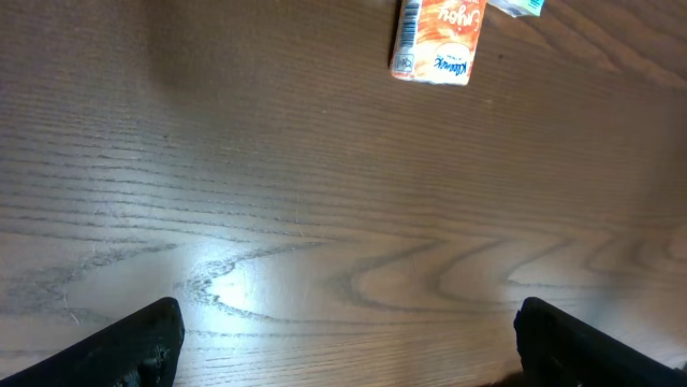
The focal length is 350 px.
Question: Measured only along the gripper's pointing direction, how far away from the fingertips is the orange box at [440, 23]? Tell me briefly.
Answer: The axial distance from the jaws to the orange box at [440, 23] is 0.175 metres.

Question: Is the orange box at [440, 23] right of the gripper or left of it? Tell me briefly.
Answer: To reach the orange box at [440, 23], the hand has to go right.

